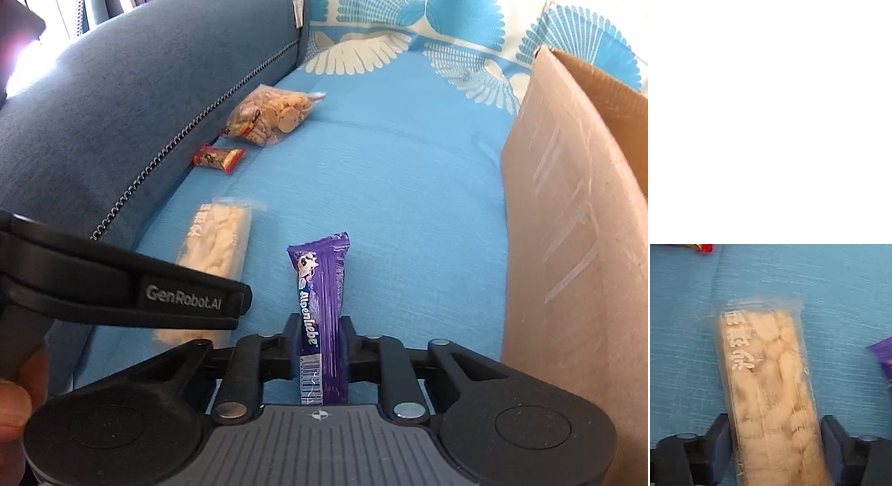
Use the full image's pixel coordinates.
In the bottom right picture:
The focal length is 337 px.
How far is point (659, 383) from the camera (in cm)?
18.0
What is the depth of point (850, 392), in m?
0.193
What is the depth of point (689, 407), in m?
0.177
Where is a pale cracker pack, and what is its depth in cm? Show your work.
Location: (773, 415)
Edge pixels: (729, 415), (814, 402)
Size in the image = √((814 − 729)² + (415 − 402)²) = 86 px
Physical size ≈ 3.8 cm
Depth = focal length × physical size ÷ size in the image = 337 × 3.8 ÷ 86 = 14.9 cm
